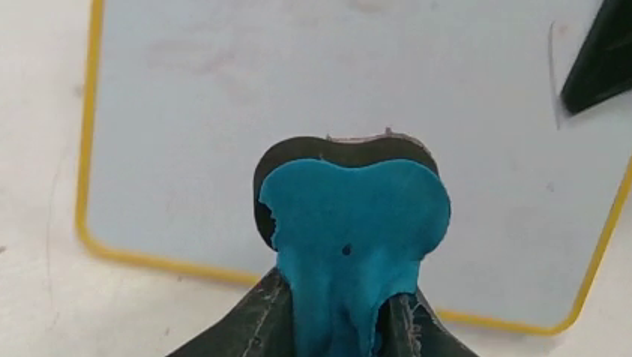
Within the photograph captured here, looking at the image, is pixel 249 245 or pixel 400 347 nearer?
pixel 400 347

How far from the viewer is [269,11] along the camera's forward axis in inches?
12.67

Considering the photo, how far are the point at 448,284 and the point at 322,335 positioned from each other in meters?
0.260

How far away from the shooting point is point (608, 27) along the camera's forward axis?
1.024ft

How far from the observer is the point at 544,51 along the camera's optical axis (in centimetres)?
32.9

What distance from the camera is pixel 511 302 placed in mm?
381

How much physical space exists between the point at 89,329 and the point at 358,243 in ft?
0.895

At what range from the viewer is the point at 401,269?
12.6 centimetres

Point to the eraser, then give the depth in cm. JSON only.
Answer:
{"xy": [352, 242], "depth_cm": 12.4}

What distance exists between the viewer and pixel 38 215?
15.23 inches

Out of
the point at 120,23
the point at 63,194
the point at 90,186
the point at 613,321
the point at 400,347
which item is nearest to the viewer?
the point at 400,347

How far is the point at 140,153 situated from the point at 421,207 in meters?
0.257

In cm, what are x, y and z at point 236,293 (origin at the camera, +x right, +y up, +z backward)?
(-4.6, -6.9, -38.8)

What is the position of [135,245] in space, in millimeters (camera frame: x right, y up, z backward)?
(-101, -38, -375)

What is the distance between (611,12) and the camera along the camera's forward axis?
309 mm

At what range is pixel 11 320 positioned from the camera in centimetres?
34.7

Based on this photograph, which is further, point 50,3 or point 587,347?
point 50,3

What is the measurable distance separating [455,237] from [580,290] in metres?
0.087
